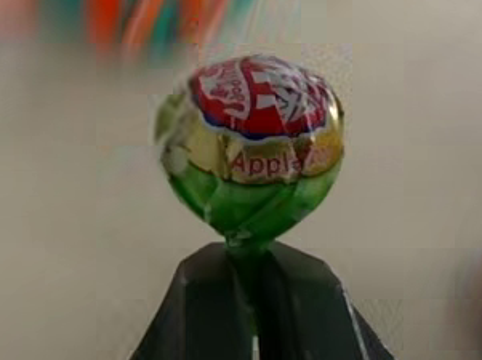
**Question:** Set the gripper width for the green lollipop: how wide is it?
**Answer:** 2.7 centimeters

